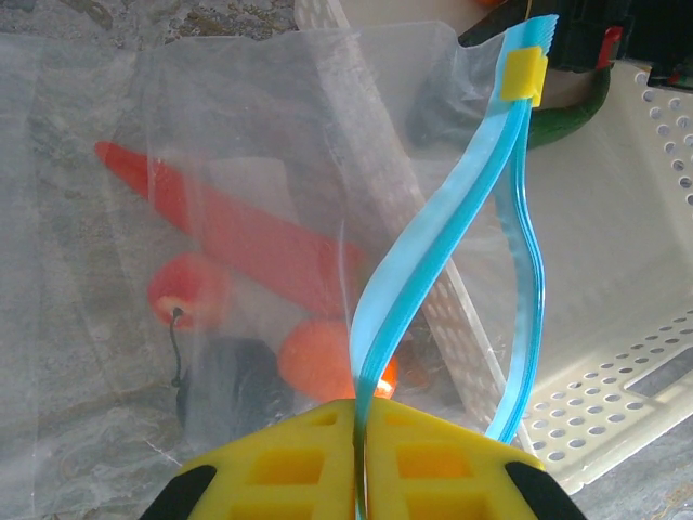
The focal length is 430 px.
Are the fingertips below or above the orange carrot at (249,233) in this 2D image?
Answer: Below
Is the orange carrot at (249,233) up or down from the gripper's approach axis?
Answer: Down
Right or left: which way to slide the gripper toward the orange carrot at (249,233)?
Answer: Left
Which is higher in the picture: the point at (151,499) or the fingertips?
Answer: The fingertips
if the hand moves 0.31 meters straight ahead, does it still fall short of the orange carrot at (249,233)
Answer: No
